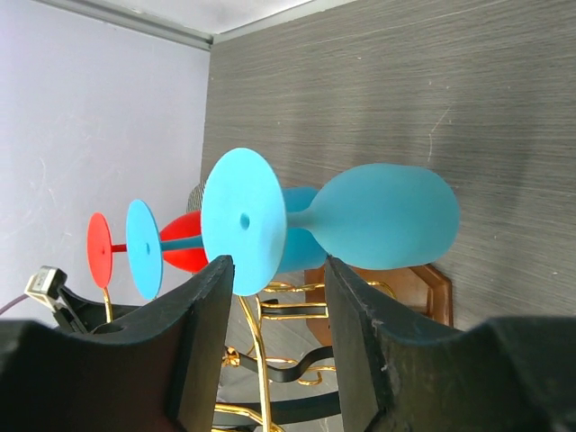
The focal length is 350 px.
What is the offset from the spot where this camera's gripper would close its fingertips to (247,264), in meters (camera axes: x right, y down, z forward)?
(-0.016, 0.005, 0.030)

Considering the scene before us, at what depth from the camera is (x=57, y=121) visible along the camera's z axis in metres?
0.664

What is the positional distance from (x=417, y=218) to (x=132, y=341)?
0.190 meters

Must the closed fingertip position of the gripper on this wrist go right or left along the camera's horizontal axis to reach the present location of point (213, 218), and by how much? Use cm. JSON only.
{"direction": "left", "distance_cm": 3.7}

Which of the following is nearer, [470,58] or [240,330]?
[470,58]

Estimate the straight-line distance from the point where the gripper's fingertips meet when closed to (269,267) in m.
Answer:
0.018

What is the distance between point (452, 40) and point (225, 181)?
30.2 centimetres

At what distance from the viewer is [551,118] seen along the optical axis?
28.9cm

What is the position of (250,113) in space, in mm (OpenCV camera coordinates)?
(-58, -190, 633)

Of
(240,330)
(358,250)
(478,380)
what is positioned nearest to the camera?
(478,380)

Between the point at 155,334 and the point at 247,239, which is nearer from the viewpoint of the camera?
the point at 155,334

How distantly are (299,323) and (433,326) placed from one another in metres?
0.492

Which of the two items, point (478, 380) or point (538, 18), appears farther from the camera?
point (538, 18)

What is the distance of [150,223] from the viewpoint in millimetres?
248

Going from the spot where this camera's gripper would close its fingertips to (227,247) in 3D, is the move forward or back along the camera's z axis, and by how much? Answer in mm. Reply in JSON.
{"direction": "forward", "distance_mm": 42}

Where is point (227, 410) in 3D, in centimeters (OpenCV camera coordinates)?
(-3.3, 11.2, 20.7)

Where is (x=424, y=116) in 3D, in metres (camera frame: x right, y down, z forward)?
(0.151, -0.111, 0.376)

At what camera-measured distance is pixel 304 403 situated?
21.2 cm

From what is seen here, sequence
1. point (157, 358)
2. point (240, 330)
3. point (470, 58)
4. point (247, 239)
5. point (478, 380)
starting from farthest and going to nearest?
point (240, 330) → point (470, 58) → point (247, 239) → point (157, 358) → point (478, 380)

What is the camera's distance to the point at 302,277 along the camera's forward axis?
1.757 ft

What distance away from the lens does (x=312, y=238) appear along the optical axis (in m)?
0.317

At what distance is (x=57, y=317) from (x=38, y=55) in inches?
18.43

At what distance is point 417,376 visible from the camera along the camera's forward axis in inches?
2.07

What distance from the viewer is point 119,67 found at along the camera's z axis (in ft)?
2.309

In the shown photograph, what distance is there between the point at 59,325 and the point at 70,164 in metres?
0.356

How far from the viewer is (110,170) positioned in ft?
2.436

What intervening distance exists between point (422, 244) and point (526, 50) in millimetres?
220
